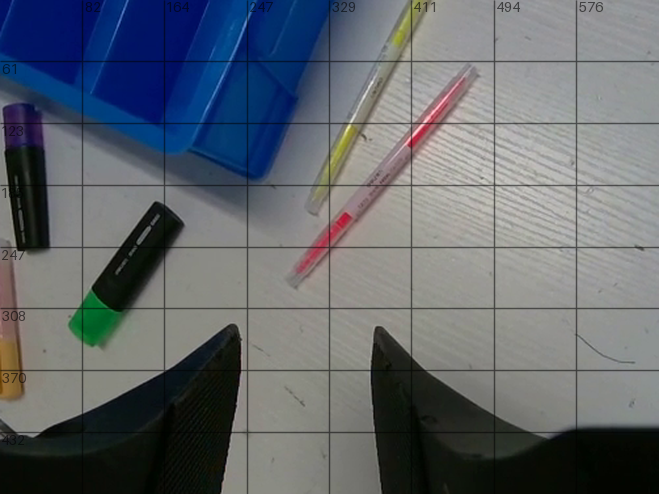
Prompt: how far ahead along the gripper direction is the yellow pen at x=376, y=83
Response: around 180 mm

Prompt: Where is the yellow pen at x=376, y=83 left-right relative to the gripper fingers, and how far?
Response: right by 33 mm

